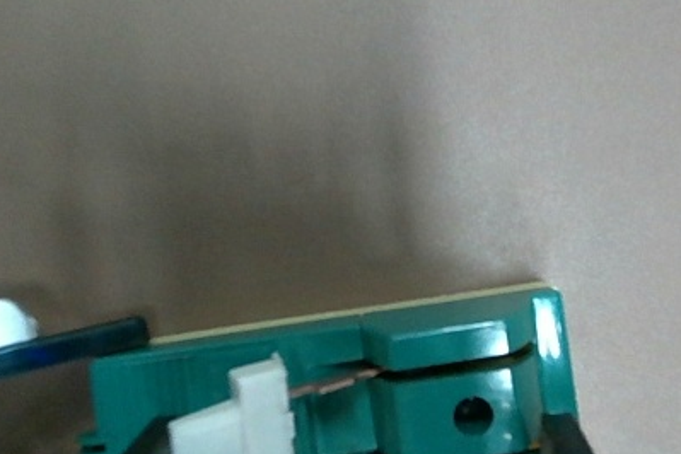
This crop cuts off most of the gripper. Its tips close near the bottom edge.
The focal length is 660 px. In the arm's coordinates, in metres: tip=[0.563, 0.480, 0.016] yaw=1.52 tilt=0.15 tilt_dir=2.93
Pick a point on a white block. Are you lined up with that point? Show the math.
White block: pixel (238, 448)
Spot straight below the gripper: (361, 444)
Gap right in the image: about -0.025 m
Gap up in the image: about 0.008 m
Image right, in the arm's axes = (cos(yaw), sin(yaw)) = (cos(1.52), sin(1.52)) = (0.051, 0.999)
Image up, in the arm's axes = (-sin(yaw), cos(yaw)) = (-0.999, 0.051)
Move = gap right * image right + gap up * image up = -0.025 * (0.051, 0.999) + 0.008 * (-0.999, 0.051) = (-0.009, -0.025) m
Goal = tip + move = (0.563, 0.480) + (-0.009, -0.025) = (0.554, 0.455) m
Length of the move = sqrt((-0.009)^2 + (-0.025)^2) = 0.027 m
Lined up (within 0.02 m)? 0.027 >= 0.02, so no
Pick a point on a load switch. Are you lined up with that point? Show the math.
Load switch: pixel (451, 417)
Spot straight below the gripper: (361, 444)
Gap right in the image: about 0.020 m
Gap up in the image: about 0.012 m
Image right, in the arm's axes = (cos(yaw), sin(yaw)) = (cos(1.52), sin(1.52)) = (0.051, 0.999)
Image up, in the arm's axes = (-sin(yaw), cos(yaw)) = (-0.999, 0.051)
Move = gap right * image right + gap up * image up = 0.020 * (0.051, 0.999) + 0.012 * (-0.999, 0.051) = (-0.011, 0.021) m
Goal = tip + move = (0.563, 0.480) + (-0.011, 0.021) = (0.552, 0.501) m
Length of the move = sqrt((-0.011)^2 + 0.021^2) = 0.024 m
Lined up (within 0.02 m)? 0.024 >= 0.02, so no
